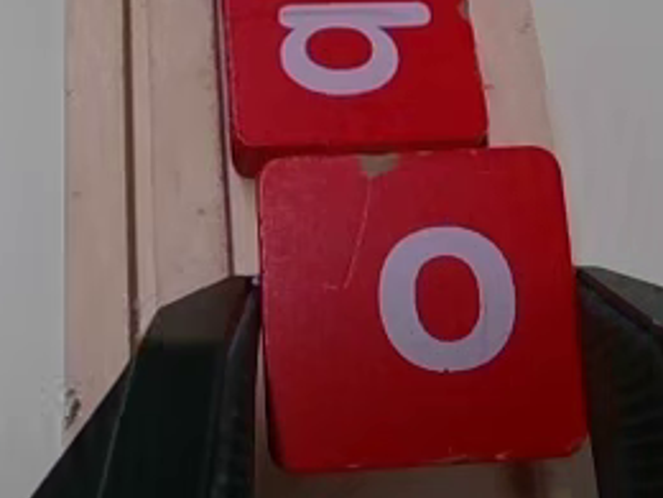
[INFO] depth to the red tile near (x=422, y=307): 10 cm
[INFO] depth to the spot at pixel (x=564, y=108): 14 cm
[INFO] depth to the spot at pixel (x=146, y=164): 12 cm
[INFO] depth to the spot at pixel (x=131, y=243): 12 cm
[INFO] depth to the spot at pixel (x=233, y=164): 12 cm
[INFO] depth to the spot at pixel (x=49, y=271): 13 cm
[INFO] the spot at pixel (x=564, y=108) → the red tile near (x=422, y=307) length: 6 cm
